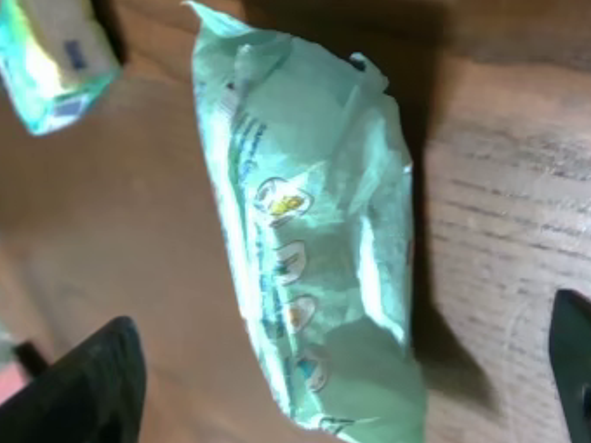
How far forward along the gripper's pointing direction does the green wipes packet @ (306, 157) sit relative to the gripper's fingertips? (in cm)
Around 3.1 cm.
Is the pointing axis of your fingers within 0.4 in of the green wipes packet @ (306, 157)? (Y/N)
N.
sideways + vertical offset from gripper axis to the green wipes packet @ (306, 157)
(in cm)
0.4 cm left, 2.1 cm up.
